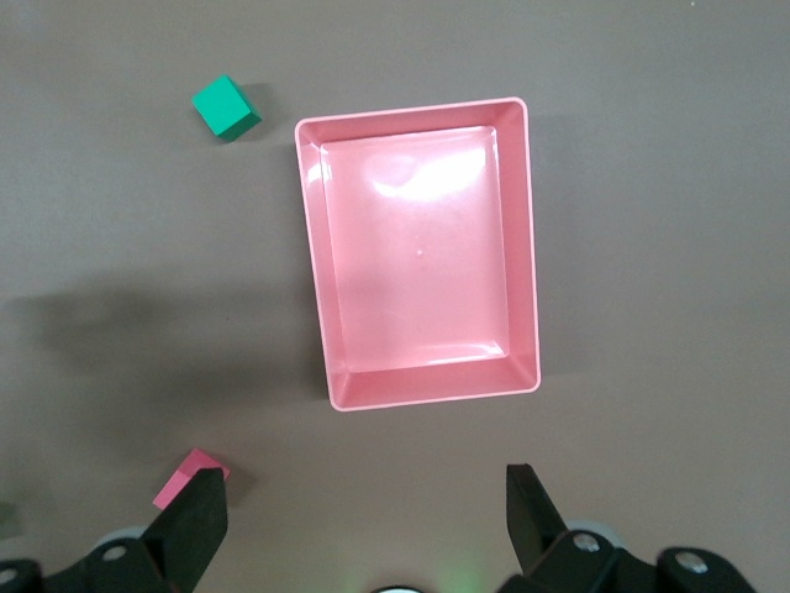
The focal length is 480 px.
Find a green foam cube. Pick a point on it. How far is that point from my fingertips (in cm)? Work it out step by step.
Where the fingertips would meet: at (366, 472), depth ~ 16.4 cm
Green foam cube: at (226, 110), depth ~ 53.0 cm
Ahead = object depth - fingertip depth = 53.0 - 16.4 = 36.6 cm
Right of the fingertips ~ -18.0 cm
Down from the fingertips ~ -26.9 cm
Total distance = sqrt(ahead**2 + right**2 + down**2) = sqrt(36.6**2 + (-18.0)**2 + (-26.9)**2) = 48.9 cm
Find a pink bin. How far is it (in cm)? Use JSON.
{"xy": [417, 194], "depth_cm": 59.8}
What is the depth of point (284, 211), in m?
0.601
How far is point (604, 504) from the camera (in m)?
0.686
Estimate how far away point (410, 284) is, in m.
0.619
